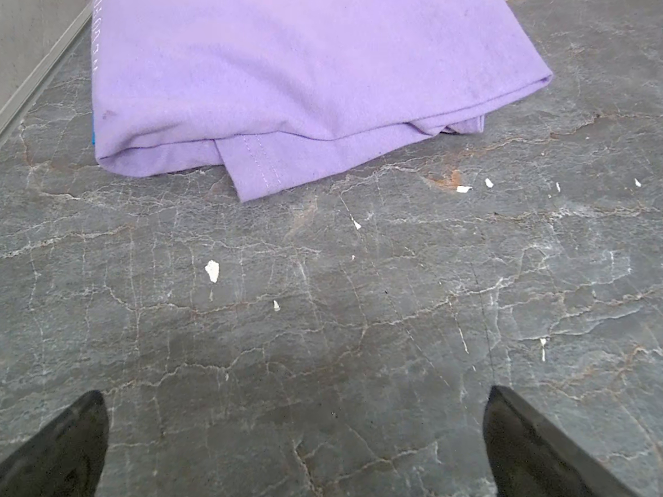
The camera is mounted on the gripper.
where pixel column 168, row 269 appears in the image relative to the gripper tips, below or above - above
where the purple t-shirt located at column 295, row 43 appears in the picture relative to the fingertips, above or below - above
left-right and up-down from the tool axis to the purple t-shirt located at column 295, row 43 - 0.1 cm to the left and 6.8 cm up
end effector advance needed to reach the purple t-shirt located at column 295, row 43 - 15.0 cm
